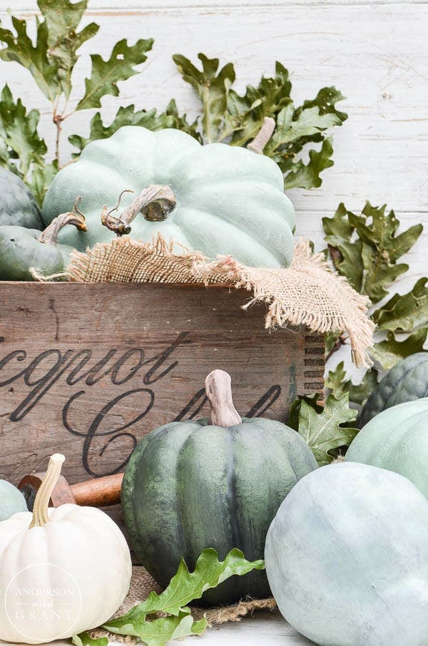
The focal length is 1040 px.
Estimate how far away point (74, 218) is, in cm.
97.9
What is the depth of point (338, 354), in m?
1.25
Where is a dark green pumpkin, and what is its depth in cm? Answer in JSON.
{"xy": [210, 490], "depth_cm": 81.9}
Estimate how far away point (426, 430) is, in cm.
81.3
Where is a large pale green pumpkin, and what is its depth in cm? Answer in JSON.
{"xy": [199, 187], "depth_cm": 99.8}
